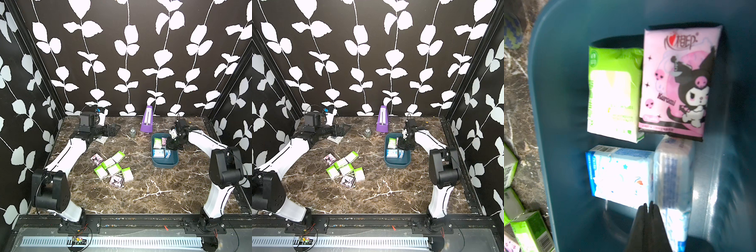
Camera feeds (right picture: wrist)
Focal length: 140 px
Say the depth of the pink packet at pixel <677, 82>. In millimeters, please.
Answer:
98 millimeters
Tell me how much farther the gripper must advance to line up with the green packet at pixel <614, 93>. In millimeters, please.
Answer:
54 millimeters
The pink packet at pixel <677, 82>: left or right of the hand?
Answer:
right
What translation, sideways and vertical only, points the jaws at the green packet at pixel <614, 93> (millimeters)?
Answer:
left: 27 millimeters; up: 60 millimeters
